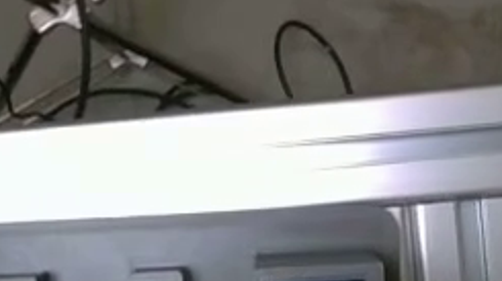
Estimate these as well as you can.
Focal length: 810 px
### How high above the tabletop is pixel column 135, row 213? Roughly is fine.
0 centimetres

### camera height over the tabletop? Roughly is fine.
28 centimetres

